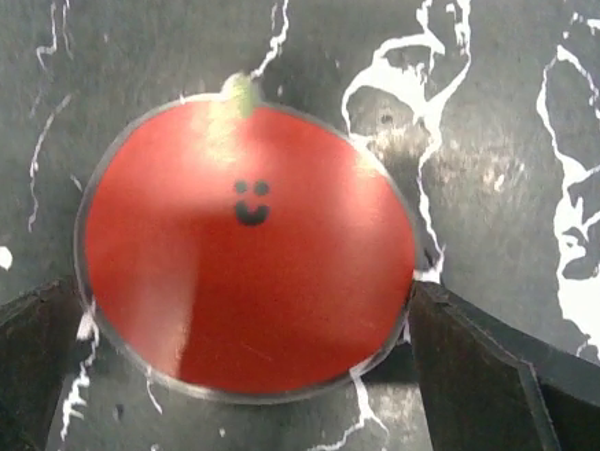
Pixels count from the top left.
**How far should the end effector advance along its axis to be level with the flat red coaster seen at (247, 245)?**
Looks like 0.7 centimeters.

